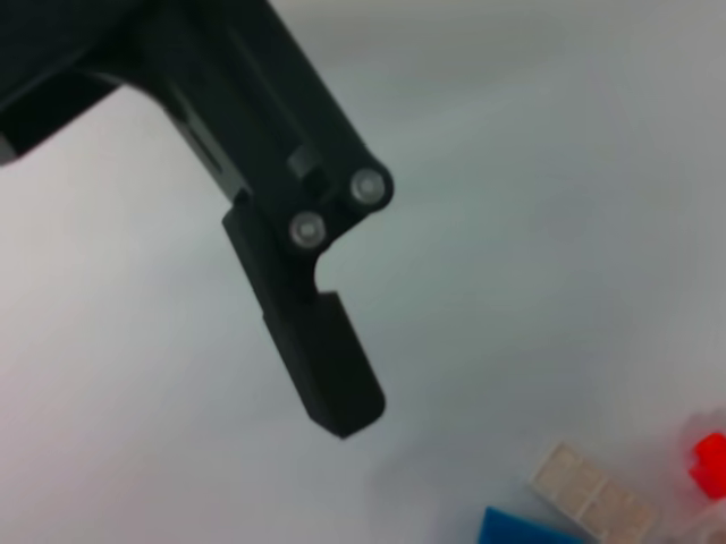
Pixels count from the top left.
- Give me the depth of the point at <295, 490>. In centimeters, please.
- ~21.1 centimeters
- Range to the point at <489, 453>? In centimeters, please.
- ~20.8 centimeters
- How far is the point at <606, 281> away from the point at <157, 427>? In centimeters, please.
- ~15.1 centimeters
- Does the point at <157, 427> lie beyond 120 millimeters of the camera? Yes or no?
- Yes
